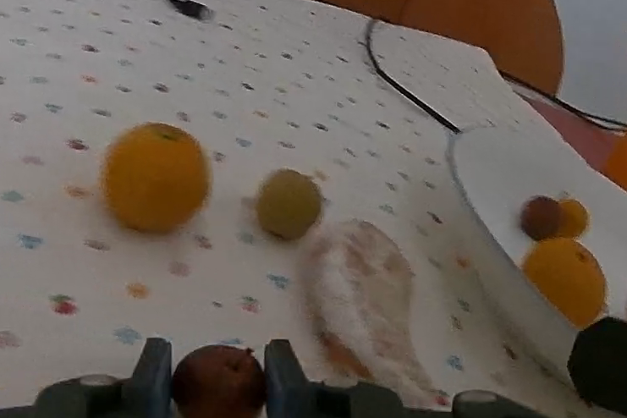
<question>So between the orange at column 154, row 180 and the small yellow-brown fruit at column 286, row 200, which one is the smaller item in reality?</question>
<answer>the small yellow-brown fruit</answer>
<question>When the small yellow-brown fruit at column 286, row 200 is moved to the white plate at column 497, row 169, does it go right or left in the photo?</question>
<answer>right</answer>
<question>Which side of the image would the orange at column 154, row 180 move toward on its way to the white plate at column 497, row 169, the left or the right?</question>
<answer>right</answer>
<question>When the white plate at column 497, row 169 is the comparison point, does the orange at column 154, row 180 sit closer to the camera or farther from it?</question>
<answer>closer</answer>
